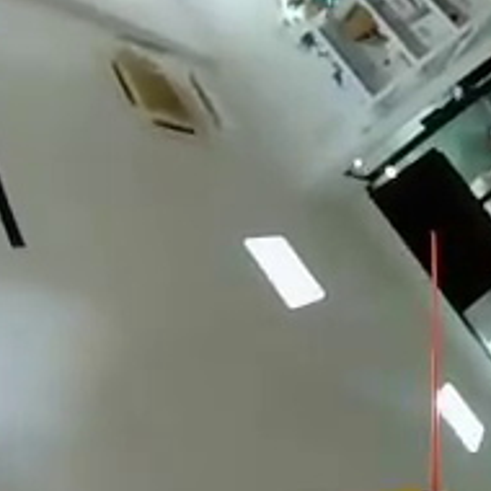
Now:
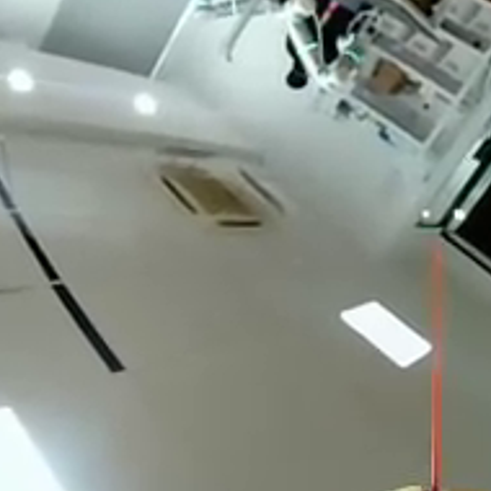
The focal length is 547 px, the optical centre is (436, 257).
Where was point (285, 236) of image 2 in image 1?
[215, 150]
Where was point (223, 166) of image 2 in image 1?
[175, 66]
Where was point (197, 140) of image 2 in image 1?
[158, 34]
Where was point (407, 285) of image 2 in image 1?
[318, 229]
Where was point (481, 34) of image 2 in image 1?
[462, 9]
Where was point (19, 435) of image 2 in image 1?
out of view
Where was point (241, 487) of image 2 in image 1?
[107, 388]
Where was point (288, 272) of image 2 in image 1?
[206, 187]
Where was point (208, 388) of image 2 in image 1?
[99, 284]
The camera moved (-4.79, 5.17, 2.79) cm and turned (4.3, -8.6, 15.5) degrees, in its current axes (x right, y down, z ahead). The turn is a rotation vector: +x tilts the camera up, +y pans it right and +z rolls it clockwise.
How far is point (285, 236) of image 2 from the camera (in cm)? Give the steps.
Match in image 1: (215, 150)
Lens distortion: too large to triangulate
Estimated depth ~ 427.7 cm
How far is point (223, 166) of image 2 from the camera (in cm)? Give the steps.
Match in image 1: (175, 66)
Lens distortion: too large to triangulate
Estimated depth ~ 461.7 cm
